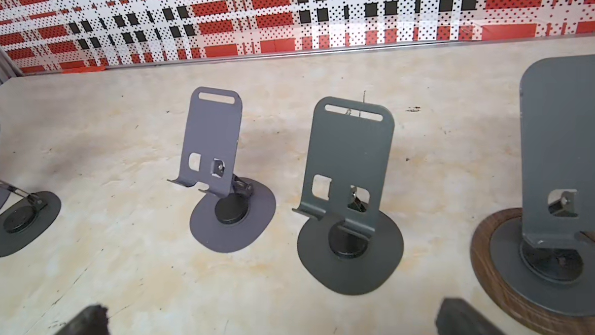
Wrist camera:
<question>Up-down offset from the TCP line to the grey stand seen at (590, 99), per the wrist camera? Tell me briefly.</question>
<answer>About 2.0 centimeters up.</answer>
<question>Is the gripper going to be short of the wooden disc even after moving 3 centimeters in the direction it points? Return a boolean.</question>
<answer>True</answer>
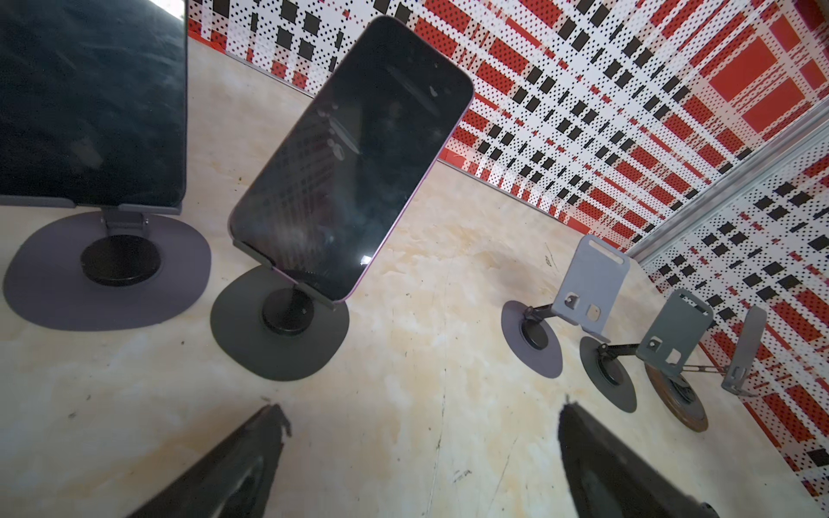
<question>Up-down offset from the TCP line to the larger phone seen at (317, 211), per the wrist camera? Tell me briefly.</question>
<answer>About 3.9 centimeters up.</answer>
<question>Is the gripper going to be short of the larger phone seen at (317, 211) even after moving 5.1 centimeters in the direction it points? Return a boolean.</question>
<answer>True</answer>
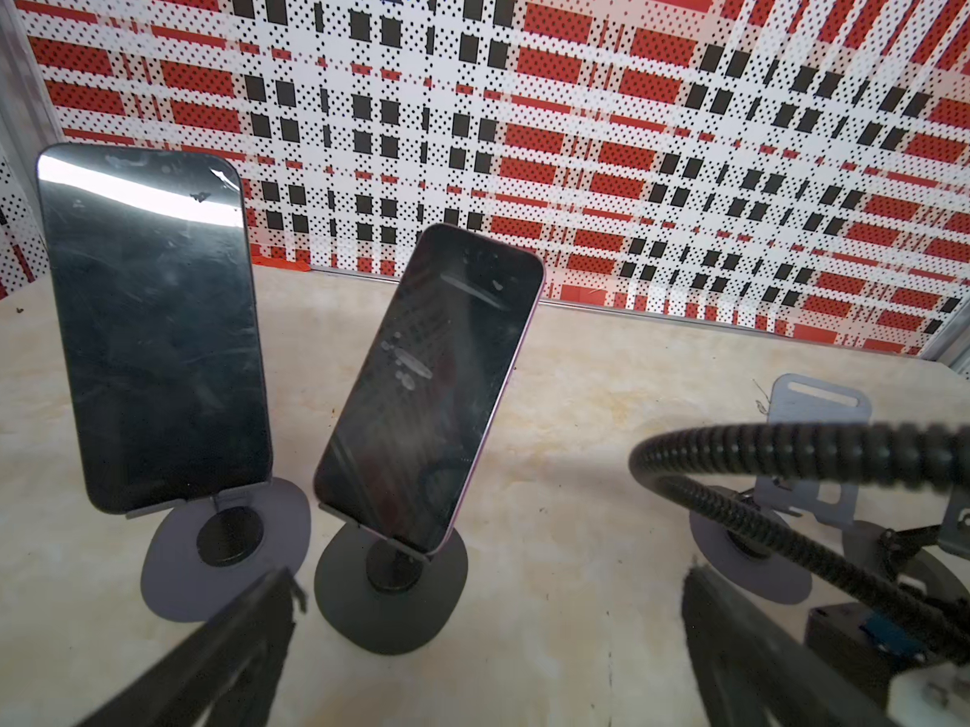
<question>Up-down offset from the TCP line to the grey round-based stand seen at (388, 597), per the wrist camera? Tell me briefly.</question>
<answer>About 12.5 centimeters down.</answer>
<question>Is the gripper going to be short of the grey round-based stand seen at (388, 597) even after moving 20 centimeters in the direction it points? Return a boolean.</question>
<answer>False</answer>
